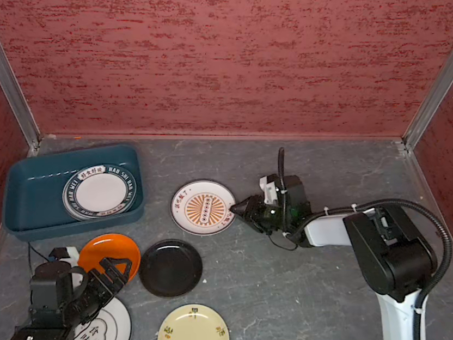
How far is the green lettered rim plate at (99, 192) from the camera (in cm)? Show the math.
Actual size: about 19.7 cm
Edge pixels: (62, 192), (136, 192)
Apparent size = 136 - 62 = 74 px
Focal length: about 390 px
Depth = focal length * actual size / apparent size = 390 * 19.7 / 74 = 103.8 cm
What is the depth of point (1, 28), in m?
1.003
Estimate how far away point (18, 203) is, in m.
1.065
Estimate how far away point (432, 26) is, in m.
0.999
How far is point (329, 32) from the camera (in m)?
1.004
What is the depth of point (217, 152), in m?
1.219
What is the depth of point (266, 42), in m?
1.020
